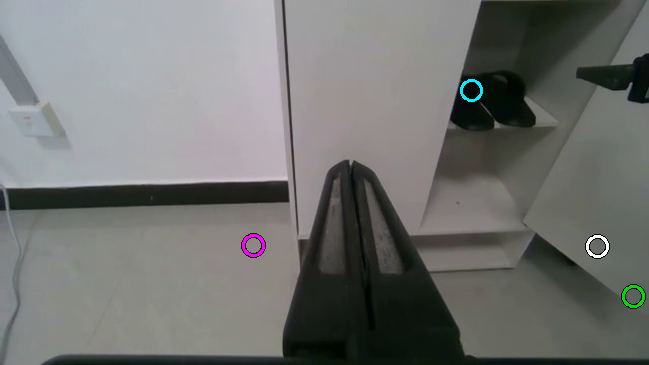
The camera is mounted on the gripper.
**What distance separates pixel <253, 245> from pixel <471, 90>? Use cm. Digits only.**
52.1

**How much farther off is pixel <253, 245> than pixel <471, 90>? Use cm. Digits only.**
12.3

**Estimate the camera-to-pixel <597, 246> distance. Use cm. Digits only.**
47.2

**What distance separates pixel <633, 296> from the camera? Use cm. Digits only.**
43.6

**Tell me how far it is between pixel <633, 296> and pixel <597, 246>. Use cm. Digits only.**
7.2

